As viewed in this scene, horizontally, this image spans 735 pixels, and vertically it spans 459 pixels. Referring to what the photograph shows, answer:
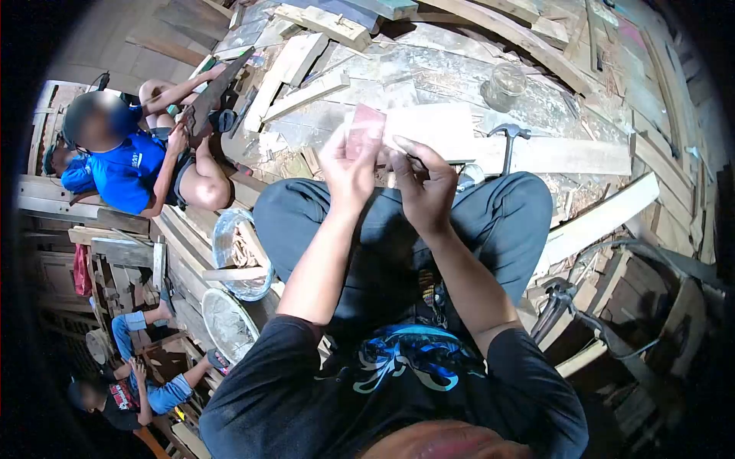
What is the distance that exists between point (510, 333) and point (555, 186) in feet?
1.697

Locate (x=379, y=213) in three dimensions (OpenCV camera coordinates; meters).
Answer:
(0.008, -0.023, 0.472)

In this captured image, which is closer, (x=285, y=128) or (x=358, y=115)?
(x=358, y=115)

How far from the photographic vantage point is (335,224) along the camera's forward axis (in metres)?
0.305

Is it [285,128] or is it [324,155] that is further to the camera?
[285,128]

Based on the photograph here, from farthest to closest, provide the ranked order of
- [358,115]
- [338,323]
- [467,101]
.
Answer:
[467,101] > [338,323] > [358,115]

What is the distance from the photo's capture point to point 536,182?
1.157 feet

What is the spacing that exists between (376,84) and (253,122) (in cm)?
52.8

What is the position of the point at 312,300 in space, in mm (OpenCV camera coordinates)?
(-94, 112, 326)

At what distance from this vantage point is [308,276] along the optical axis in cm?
32.3

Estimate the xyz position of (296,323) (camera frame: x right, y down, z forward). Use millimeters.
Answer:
(-122, 150, 321)

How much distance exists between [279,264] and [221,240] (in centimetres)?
34.6

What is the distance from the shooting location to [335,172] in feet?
0.904

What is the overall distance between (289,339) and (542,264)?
2.227 ft

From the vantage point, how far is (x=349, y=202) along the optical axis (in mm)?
292

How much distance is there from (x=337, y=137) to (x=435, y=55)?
64.3 centimetres

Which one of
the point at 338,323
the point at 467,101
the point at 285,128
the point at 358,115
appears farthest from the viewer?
the point at 285,128

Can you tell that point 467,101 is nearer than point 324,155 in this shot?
No

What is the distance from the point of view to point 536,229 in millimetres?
361

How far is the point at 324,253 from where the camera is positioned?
0.315 metres

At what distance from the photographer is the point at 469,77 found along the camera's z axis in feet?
1.959

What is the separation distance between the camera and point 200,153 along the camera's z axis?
73.0 centimetres

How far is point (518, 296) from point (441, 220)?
0.288 meters
